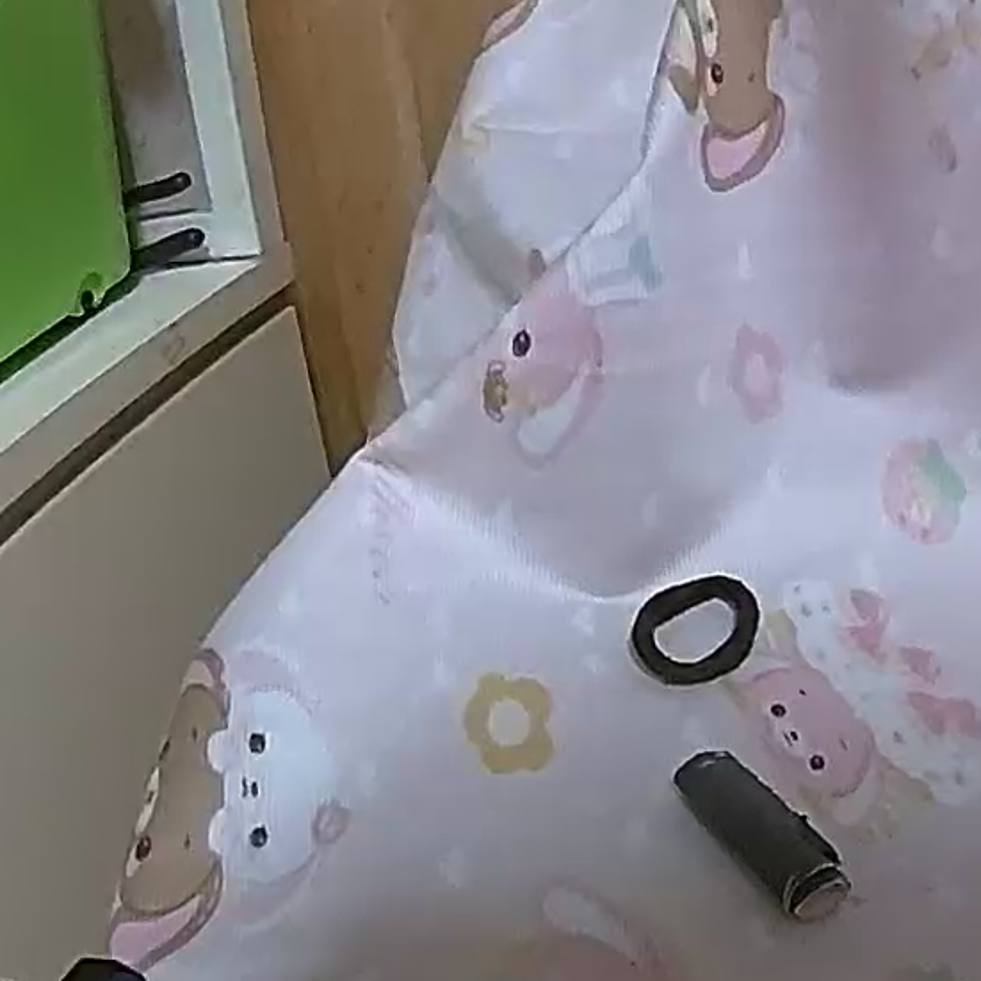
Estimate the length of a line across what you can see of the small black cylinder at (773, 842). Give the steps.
Actual span ~ 5.0 cm
Endpoints: (692, 757), (836, 908)
Span in pixels = sqrt((836 - 692)**2 + (908 - 757)**2) = 209 px
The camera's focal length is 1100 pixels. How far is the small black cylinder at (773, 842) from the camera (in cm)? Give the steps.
Depth = focal length * actual span / span in pixels = 1100 * 5.0 / 209 = 26.3 cm
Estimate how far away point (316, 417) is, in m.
0.69
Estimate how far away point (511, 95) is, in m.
0.39
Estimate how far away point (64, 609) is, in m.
0.47
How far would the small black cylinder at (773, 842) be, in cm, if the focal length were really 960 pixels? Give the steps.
Depth = focal length * actual span / span in pixels = 960 * 5.0 / 209 = 23.0 cm
